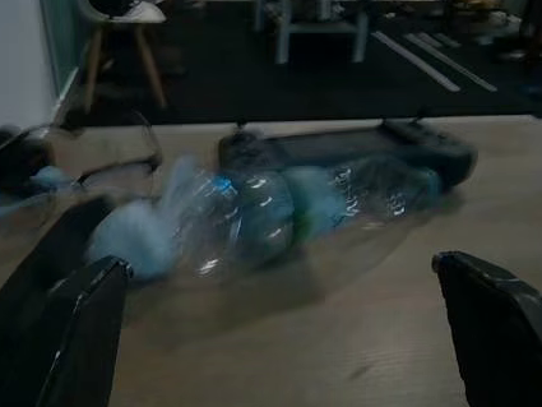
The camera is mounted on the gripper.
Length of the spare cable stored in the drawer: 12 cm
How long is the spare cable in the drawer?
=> 12 cm
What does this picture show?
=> A dim, blurry view between two dark gripper fingers of a pale tabletop with a clear plastic item, a dark device and a pair of glasses, with furniture on a dark floor beyond.
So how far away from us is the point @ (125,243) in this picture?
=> about 28.2 cm
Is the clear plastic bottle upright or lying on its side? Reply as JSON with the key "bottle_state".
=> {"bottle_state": "lying on its side"}
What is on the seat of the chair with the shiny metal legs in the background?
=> The chair's legs look like tan wood rather than shiny metal, and something white and something dark are on its seat.
